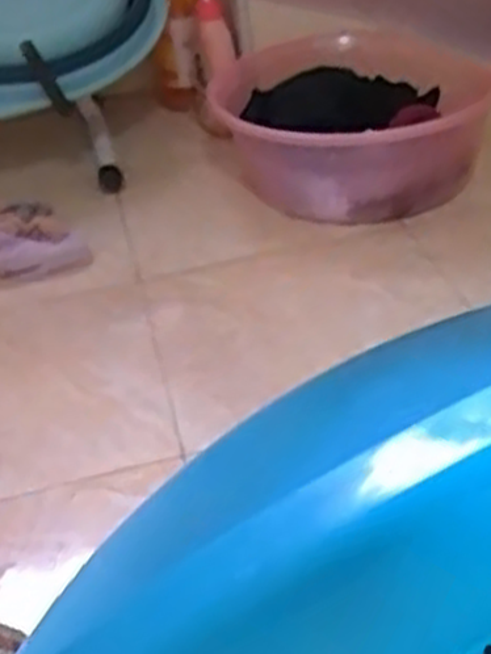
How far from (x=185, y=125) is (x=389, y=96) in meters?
0.339

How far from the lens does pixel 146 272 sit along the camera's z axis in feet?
3.633

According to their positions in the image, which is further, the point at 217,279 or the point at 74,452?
the point at 217,279

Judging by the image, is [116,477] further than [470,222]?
No

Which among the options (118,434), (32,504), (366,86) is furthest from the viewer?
(366,86)

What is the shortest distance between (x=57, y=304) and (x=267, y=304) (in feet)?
0.743

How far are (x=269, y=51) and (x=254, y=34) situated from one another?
1.25 inches

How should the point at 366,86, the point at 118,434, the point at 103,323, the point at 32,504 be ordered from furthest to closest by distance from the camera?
the point at 366,86, the point at 103,323, the point at 118,434, the point at 32,504

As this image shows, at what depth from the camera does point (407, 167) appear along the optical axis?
108.1 cm

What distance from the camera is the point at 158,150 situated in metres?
1.379

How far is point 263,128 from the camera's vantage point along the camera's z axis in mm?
1077

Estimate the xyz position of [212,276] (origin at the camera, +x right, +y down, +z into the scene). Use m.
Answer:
(-0.035, -0.054, 1.090)

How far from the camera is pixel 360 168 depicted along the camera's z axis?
1.062m

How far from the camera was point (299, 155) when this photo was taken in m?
1.043

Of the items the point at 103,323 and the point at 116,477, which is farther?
the point at 103,323

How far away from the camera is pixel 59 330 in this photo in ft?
3.432

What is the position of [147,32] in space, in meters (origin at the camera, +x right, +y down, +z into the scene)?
(-0.124, -0.374, 1.290)

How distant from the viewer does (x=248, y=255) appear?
1.105m

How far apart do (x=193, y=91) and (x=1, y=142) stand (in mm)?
263

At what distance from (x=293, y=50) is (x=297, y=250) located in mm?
324

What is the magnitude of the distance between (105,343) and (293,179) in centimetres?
26.1

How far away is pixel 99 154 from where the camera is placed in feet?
4.405

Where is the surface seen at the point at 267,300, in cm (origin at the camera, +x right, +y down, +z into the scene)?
(2.2, -2.7, 102.7)
